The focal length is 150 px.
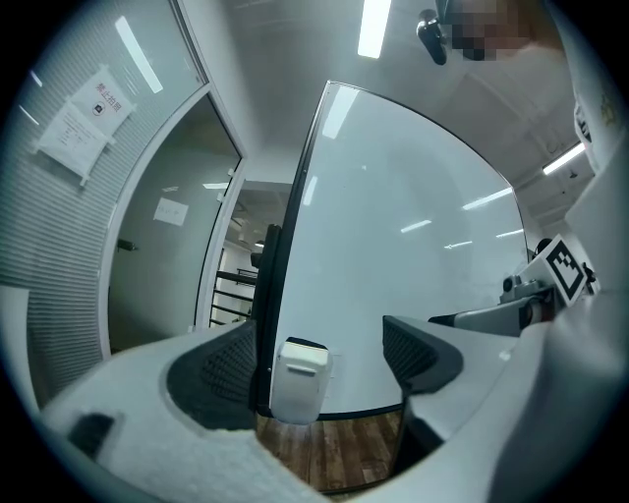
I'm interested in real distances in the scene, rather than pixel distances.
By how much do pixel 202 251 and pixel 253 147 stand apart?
4.309 ft

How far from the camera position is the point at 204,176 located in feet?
3.579

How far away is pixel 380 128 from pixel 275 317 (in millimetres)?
488

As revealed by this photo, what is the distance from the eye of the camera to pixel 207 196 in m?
1.196

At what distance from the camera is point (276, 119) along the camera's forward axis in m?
1.482

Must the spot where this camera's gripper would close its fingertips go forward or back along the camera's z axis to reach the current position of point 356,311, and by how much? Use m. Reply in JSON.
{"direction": "forward", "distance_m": 0.112}

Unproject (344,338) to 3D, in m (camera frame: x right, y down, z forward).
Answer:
(0.043, 0.138, 0.212)

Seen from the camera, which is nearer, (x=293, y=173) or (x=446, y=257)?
(x=446, y=257)

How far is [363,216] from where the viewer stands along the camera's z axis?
25.0 cm

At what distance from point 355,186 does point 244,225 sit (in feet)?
11.320

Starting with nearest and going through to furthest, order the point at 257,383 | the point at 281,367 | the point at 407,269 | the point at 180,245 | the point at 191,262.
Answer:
the point at 281,367, the point at 257,383, the point at 407,269, the point at 180,245, the point at 191,262

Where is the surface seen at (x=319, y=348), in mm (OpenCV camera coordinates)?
(3, 114, 156)

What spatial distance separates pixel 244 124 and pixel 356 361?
200.8cm

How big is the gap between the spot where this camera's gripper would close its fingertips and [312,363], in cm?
7.5

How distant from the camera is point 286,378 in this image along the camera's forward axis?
0.443 ft

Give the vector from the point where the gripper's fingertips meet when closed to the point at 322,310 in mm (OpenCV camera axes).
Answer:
(1, 38, 106)

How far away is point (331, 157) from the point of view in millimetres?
264

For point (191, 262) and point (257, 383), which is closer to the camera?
point (257, 383)

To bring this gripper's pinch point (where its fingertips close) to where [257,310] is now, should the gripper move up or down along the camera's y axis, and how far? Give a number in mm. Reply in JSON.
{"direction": "down", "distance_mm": 31}

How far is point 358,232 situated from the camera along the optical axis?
24.4 centimetres

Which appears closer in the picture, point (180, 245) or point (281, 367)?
point (281, 367)

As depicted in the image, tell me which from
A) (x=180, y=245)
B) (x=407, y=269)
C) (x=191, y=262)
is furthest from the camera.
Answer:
(x=191, y=262)

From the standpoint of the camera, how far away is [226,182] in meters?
1.378

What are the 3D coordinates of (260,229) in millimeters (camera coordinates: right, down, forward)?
(-1265, -498, 3202)

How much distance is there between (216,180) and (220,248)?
70.1 centimetres

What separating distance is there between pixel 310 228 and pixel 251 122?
6.235 ft

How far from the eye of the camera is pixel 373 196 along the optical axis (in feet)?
0.852
